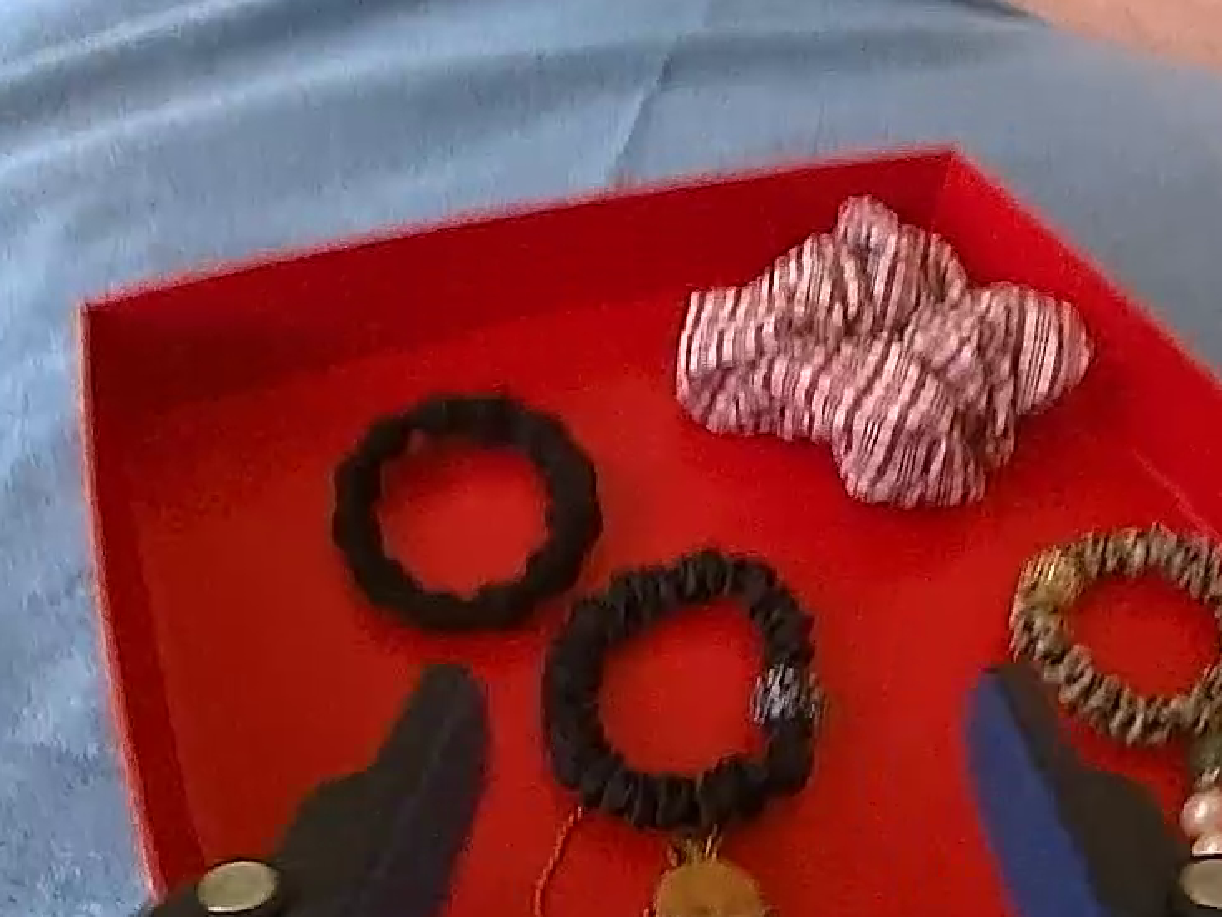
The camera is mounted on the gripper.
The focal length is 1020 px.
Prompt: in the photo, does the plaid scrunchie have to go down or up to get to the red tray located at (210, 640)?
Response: Down.

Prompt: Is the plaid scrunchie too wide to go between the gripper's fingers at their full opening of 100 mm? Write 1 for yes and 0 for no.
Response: 0

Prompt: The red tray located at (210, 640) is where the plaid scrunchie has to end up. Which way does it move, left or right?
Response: Left.

